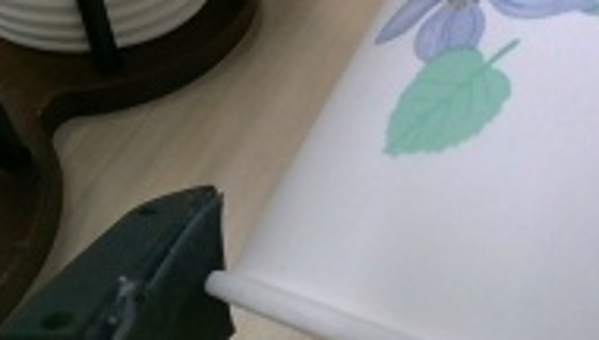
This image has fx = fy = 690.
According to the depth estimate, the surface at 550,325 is 6.0 cm from the camera.
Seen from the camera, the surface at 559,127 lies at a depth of 6.7 cm.
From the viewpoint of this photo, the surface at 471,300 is 6.1 cm away.
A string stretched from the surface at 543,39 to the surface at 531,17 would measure 0.3 cm.
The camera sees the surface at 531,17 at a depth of 7.3 cm.
